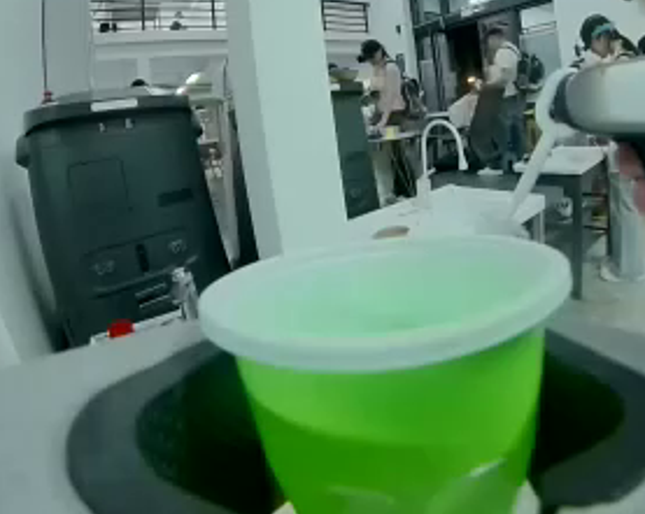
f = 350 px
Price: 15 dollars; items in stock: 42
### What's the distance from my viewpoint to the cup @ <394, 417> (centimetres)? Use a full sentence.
The camera sees the cup @ <394, 417> at a depth of 7 centimetres.

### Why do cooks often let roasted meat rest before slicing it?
Resting helps the meat keep more of its juices when it is cut.

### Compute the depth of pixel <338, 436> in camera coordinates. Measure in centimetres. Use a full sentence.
The z-distance from the camera to pixel <338, 436> is 8 centimetres.

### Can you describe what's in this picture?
A translucent green container stands in a dark sink basin, with a large dark bin, a white pillar, tables and several people in the room behind it.

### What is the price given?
15 dollars

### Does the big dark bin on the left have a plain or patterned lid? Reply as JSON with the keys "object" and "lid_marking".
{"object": "dark bin", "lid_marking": "mostly plain, with a small pale label at the front edge"}

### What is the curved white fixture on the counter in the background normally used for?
Dispensing water

